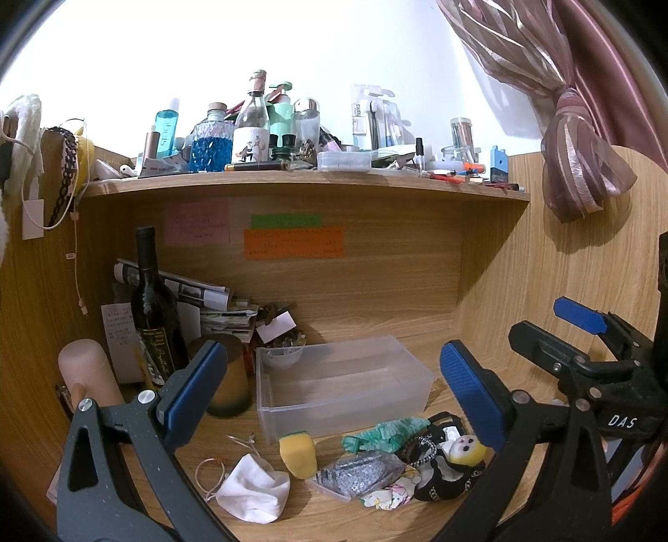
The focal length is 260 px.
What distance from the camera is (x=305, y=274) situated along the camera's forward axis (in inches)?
21.04

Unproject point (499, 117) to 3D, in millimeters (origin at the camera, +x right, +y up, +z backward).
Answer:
(400, 374, -441)

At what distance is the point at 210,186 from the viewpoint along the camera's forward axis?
0.926 feet

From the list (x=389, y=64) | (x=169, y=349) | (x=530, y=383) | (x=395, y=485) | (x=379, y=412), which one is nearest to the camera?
(x=395, y=485)

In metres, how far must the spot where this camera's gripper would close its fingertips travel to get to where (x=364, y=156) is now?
0.22

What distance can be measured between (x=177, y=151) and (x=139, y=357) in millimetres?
371

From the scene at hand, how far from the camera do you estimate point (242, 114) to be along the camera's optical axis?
0.29 metres

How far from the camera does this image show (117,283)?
33.1 centimetres

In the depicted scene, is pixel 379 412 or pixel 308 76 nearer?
pixel 379 412

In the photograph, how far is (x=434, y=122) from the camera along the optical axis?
21.15 inches

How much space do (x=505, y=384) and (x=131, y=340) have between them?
694mm

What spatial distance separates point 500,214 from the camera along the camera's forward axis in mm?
457

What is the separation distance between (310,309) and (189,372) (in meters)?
0.48

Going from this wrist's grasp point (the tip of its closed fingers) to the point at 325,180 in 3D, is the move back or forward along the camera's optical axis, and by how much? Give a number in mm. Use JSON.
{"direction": "forward", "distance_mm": 162}

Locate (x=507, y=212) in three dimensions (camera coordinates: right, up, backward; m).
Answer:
(0.361, 0.123, -0.435)

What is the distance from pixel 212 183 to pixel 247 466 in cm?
31.9

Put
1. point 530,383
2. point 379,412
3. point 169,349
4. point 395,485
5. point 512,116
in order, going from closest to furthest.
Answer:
point 395,485 → point 169,349 → point 379,412 → point 530,383 → point 512,116

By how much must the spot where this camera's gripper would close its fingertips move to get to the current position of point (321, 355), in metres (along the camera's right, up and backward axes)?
(-0.023, -0.117, -0.315)

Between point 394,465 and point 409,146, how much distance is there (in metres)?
0.44

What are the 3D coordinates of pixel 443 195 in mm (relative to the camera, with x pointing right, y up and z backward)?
(195, 135, -416)

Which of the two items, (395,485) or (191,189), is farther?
(191,189)

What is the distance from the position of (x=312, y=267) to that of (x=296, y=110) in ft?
1.03

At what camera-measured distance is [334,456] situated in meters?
0.28

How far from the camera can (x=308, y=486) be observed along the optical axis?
22.3 cm

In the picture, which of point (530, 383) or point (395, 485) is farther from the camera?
point (530, 383)

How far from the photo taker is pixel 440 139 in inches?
21.67

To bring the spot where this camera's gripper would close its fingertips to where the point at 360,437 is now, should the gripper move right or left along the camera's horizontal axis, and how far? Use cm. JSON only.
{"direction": "right", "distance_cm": 3.4}
